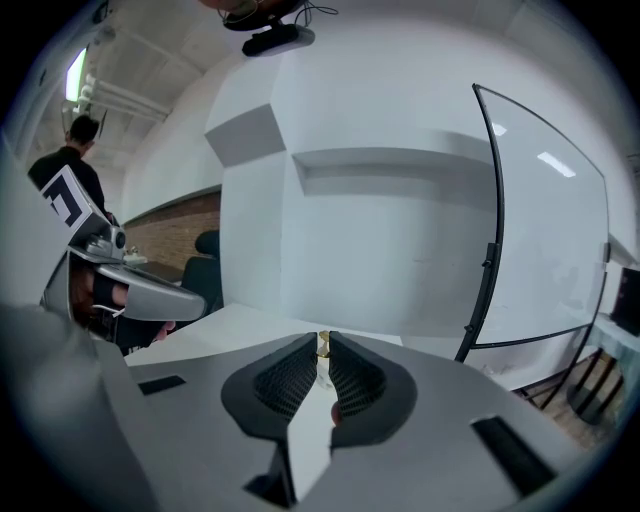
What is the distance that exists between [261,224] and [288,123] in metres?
0.45

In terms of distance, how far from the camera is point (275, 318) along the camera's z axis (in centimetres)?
60.8

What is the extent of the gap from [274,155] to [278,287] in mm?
569

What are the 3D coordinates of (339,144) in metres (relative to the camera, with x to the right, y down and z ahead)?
(0.068, -0.435, 0.512)

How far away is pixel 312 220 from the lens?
737mm

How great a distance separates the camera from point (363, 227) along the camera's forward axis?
2.198ft

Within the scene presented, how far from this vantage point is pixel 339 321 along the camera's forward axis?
0.75 metres

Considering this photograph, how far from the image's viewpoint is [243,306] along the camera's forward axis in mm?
671

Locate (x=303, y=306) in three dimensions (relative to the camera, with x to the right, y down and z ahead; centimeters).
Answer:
(-10.3, 28.0, 80.3)

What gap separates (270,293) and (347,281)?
362 millimetres

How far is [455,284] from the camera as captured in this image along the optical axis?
0.56 meters

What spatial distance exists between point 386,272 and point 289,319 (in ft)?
1.57

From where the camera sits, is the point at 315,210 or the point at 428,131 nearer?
the point at 428,131

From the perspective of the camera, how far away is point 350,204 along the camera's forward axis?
0.68m

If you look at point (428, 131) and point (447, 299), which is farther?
point (447, 299)

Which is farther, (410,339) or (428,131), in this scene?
(410,339)

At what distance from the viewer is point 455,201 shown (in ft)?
1.74
